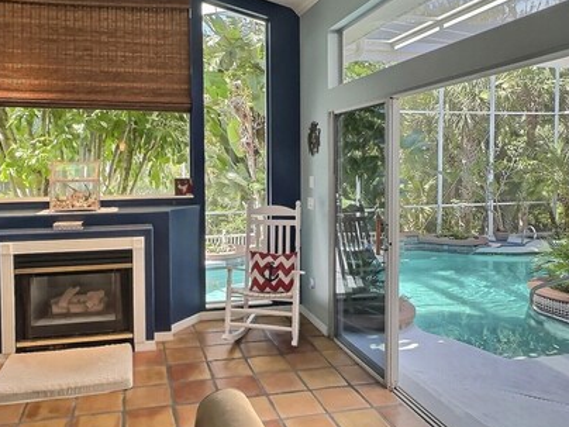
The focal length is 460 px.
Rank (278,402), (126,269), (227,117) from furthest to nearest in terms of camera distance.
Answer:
1. (227,117)
2. (126,269)
3. (278,402)

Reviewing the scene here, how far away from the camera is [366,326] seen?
3.45 metres

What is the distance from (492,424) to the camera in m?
2.93

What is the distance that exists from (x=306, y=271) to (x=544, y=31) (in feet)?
9.73

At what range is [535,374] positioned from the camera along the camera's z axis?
3.75m

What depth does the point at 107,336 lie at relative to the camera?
3570mm

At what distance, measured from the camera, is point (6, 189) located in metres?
3.77

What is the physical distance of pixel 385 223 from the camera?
3.06 meters

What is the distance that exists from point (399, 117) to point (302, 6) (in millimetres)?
1755

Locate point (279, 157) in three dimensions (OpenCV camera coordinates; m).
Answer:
(-0.06, -0.54, 4.35)

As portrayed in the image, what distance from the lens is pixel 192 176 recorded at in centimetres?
417

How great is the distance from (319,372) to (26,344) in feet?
7.17

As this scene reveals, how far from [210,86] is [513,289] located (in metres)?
4.92

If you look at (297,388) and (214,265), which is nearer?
(297,388)

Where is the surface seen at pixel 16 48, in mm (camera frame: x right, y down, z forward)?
(-2215, -1357, 3463)

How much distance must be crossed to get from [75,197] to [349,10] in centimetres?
261

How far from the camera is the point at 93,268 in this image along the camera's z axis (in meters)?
3.48

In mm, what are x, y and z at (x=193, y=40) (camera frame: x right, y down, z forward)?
(-832, -1584, 4002)

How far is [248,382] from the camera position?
10.2 feet

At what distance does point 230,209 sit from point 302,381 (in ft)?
5.88

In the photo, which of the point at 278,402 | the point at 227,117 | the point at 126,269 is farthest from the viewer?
the point at 227,117

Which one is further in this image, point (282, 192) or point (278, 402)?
point (282, 192)

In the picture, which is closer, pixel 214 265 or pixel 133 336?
pixel 133 336
